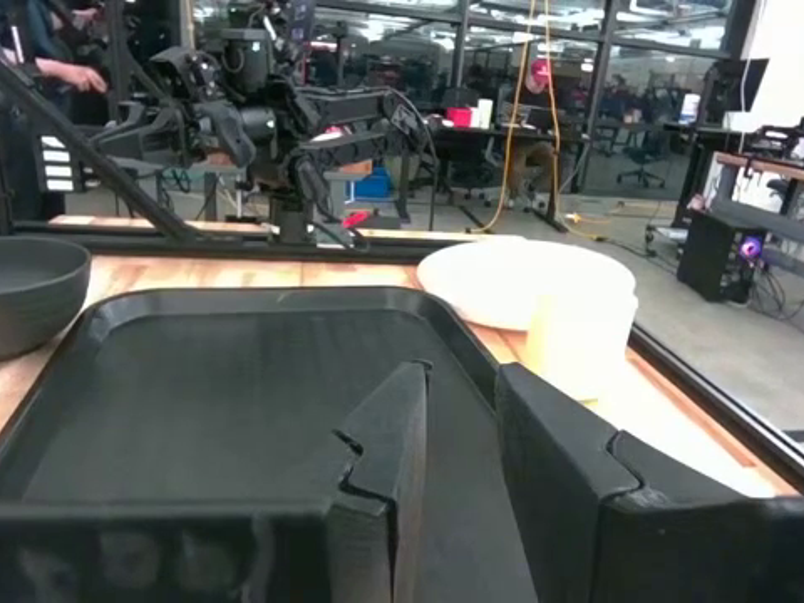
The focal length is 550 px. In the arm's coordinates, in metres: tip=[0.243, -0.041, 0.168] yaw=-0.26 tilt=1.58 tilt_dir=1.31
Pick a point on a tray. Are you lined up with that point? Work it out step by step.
Tray: pixel (223, 386)
Spot straight below the gripper: below the picture
Error right in the picture ≈ -0.157 m
Error up in the picture ≈ 0.288 m
Picture right, in the arm's axes = (cos(yaw), sin(yaw)) = (cos(-0.26), sin(-0.26)) = (0.966, -0.257)
Picture up, in the arm's axes = (-sin(yaw), cos(yaw)) = (0.257, 0.966)
Move = error right × picture right + error up × picture up = -0.157 × (0.966, -0.257) + 0.288 × (0.257, 0.966) = (-0.078, 0.319) m
Target = tip + move = (0.243, -0.041) + (-0.078, 0.319) = (0.165, 0.278) m
Distance to move = √((-0.078)² + 0.319²) = 0.328 m
Lined up (within 0.02 m)? 0.328 ≥ 0.02, so no
